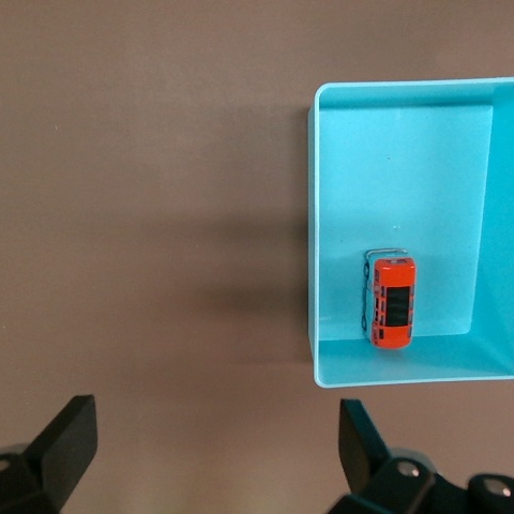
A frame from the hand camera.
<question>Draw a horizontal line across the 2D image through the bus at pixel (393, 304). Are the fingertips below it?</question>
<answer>Yes.</answer>
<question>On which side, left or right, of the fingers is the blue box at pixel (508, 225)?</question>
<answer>I'd say right.</answer>
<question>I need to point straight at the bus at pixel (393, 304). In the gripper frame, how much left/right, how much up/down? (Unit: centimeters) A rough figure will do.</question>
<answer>To line the gripper up with the bus at pixel (393, 304) in its own frame, it should move 18 cm to the right and 3 cm down.</answer>
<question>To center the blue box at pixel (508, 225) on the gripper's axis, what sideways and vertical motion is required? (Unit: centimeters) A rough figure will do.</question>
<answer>The alignment correction needed for the blue box at pixel (508, 225) in the tool frame is 31 cm to the right and 6 cm up.</answer>
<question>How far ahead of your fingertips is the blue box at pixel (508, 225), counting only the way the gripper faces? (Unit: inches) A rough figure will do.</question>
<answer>The blue box at pixel (508, 225): 12 in.</answer>
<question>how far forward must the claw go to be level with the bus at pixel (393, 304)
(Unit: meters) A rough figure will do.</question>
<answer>About 0.32 m along the axis.</answer>
